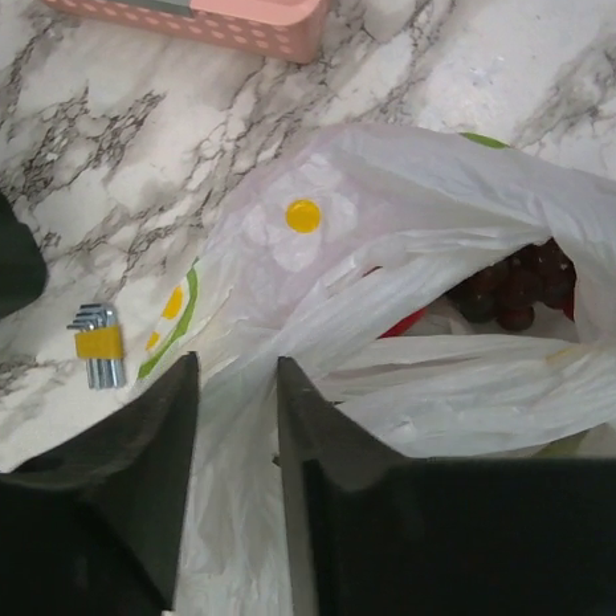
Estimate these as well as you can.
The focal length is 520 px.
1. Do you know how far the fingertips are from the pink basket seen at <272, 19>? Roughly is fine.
0.19 m.
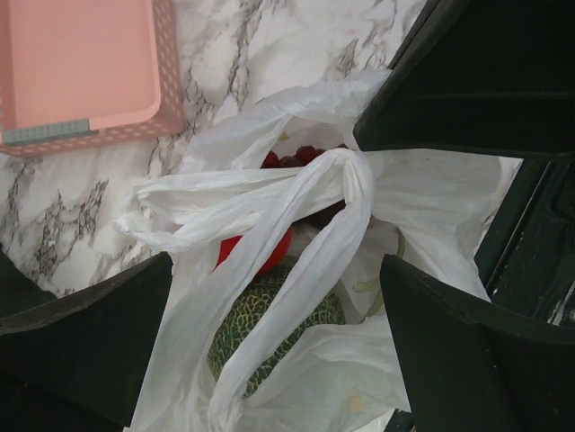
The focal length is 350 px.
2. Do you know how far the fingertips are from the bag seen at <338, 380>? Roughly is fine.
0.09 m.
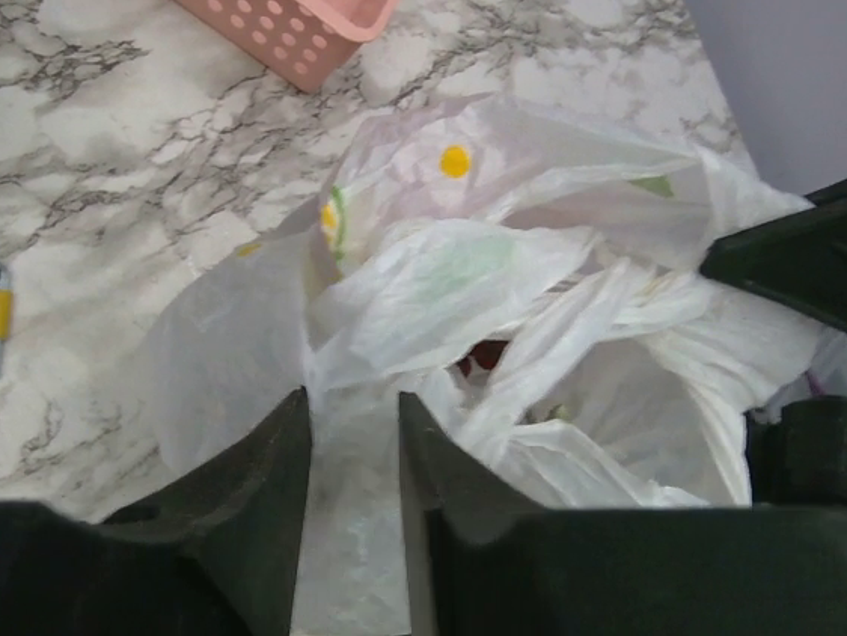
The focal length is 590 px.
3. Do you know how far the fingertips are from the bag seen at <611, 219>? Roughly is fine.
0.12 m.
